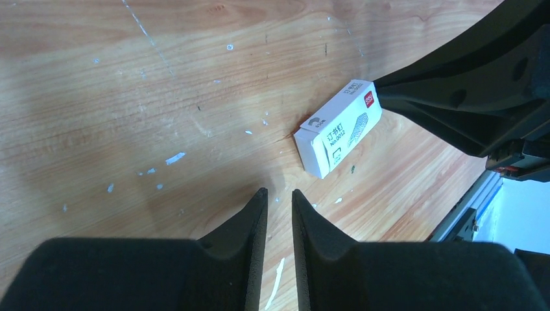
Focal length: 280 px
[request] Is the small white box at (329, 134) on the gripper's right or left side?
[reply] Right.
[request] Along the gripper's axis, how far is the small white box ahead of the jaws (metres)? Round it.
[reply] Approx. 0.03 meters.
